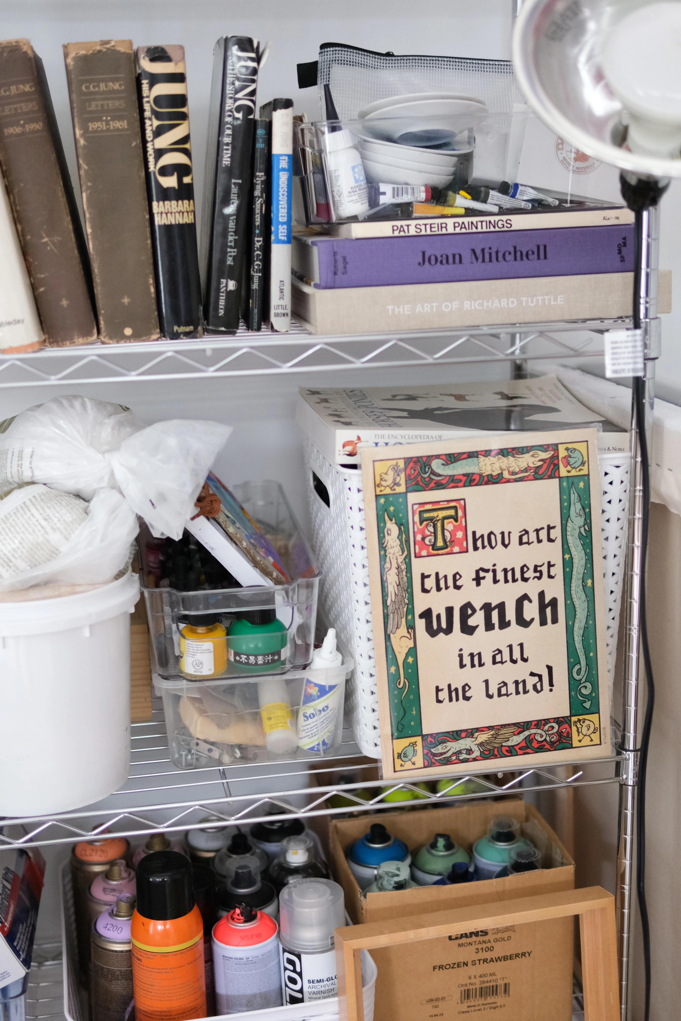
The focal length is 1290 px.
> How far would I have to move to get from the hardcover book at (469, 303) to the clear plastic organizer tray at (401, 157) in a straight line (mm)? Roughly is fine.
134mm
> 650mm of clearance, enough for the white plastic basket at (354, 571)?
Yes
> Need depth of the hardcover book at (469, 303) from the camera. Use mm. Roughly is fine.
1024mm
